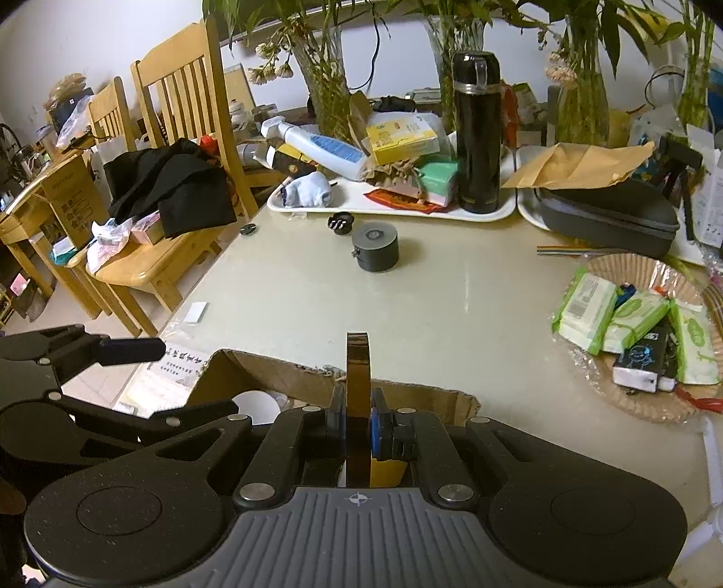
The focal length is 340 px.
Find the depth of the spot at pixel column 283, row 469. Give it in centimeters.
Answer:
6.3 cm.
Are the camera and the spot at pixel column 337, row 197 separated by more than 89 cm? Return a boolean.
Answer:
false
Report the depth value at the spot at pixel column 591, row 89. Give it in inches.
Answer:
It's about 14.0 in away.
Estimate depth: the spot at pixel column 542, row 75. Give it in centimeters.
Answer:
Around 71.4 cm.
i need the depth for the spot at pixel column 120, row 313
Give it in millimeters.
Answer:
It's 1032 mm away.
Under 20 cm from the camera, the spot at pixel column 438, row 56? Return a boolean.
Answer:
false
